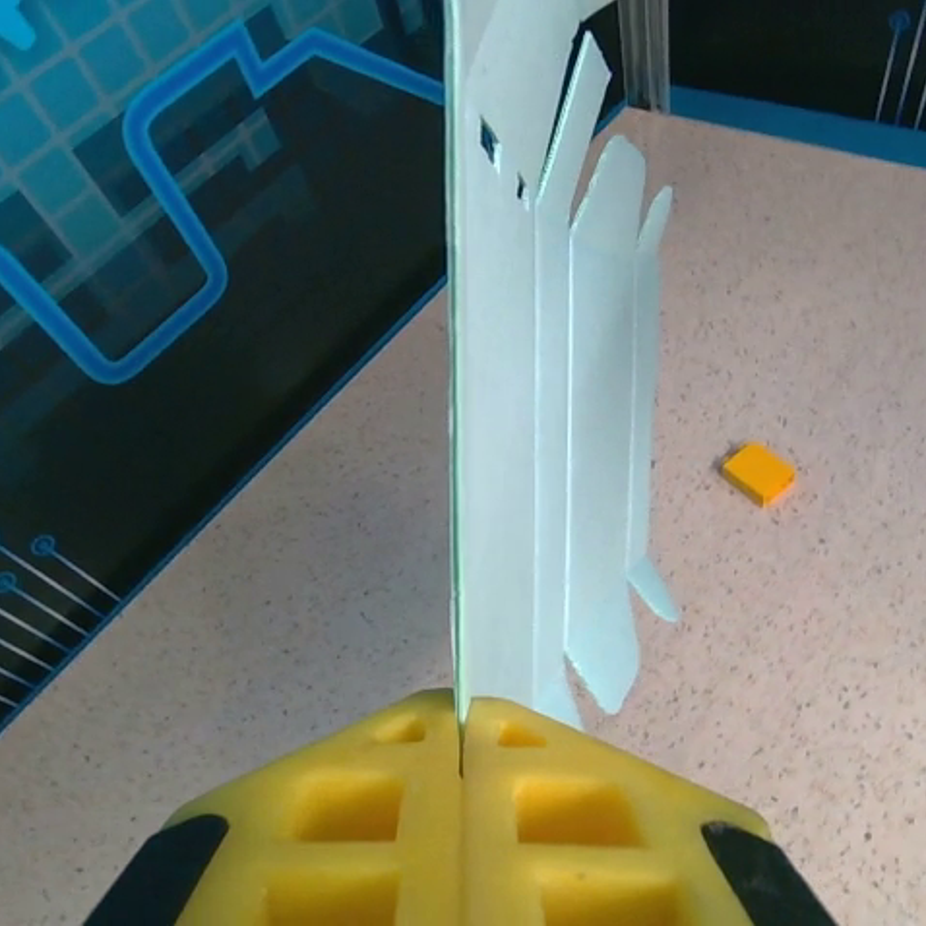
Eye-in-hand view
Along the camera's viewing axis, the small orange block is 21 inches out.
